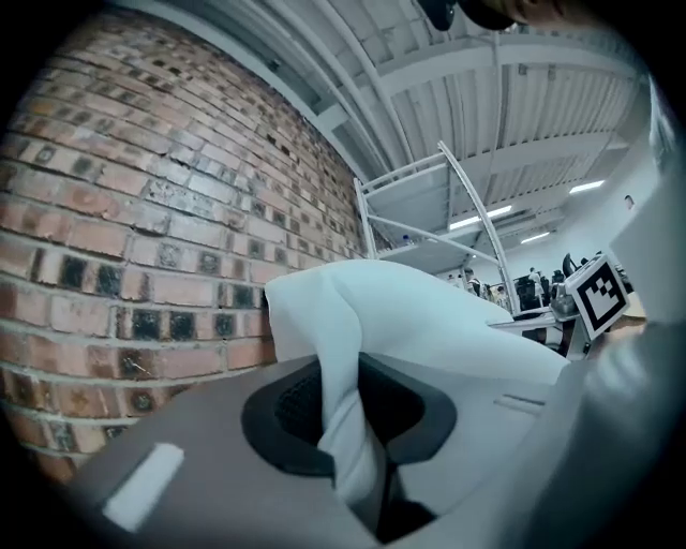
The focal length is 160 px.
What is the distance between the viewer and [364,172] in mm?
1699

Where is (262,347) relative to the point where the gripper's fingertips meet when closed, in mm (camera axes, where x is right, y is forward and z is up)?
(-183, 204, -109)

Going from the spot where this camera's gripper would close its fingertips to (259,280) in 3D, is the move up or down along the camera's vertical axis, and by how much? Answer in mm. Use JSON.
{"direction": "up", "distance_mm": 38}

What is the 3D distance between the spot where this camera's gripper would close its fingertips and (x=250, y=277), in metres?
0.318

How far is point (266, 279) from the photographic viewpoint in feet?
1.224

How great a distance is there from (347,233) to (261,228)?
52.2 centimetres

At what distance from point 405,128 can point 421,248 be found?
5.395 feet

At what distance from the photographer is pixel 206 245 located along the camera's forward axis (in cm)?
26.6

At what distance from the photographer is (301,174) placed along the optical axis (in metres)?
0.618

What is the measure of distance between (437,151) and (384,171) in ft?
3.148

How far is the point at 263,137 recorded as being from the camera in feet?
1.506

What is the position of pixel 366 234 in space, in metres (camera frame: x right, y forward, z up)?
(0.131, 0.861, 0.216)

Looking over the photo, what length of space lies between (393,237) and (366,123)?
3.484ft

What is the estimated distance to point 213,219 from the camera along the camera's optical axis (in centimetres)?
28.7

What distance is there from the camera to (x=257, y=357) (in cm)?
29.9

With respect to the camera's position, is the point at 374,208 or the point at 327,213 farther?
the point at 374,208

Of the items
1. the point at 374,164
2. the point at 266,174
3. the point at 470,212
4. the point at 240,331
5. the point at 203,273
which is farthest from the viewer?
the point at 470,212

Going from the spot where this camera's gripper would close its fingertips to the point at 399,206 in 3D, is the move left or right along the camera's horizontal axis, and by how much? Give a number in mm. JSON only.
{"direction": "right", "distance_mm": 408}

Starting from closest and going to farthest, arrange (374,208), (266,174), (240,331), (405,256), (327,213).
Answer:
(240,331), (266,174), (327,213), (405,256), (374,208)

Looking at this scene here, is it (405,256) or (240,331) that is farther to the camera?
(405,256)

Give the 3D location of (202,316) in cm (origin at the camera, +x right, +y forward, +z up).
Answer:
(-25.2, 23.2, -7.8)

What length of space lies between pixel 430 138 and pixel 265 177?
214.8 cm

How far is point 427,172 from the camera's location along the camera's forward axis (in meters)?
0.777

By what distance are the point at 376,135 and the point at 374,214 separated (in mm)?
777

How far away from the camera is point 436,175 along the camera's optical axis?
796mm

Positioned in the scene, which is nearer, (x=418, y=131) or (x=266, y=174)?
(x=266, y=174)

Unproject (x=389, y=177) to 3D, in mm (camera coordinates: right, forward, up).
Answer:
(286, 869, 581)
